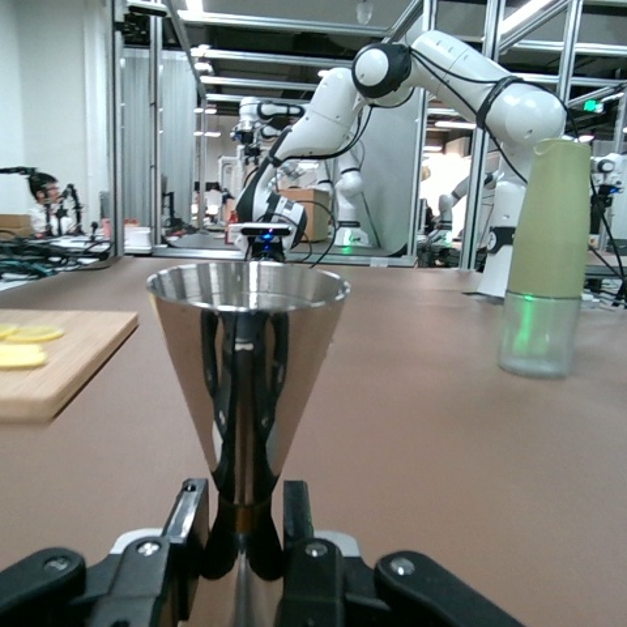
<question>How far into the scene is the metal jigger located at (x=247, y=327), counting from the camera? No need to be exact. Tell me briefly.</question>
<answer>10 centimetres.</answer>
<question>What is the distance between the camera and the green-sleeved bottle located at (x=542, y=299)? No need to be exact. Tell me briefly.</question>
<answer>Depth: 50 centimetres.</answer>
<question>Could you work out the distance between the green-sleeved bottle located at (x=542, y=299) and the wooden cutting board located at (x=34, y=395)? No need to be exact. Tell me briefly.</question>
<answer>About 47 centimetres, straight-line.</answer>
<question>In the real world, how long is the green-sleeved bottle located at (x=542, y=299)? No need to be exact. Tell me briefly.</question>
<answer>Looks like 23 centimetres.</answer>
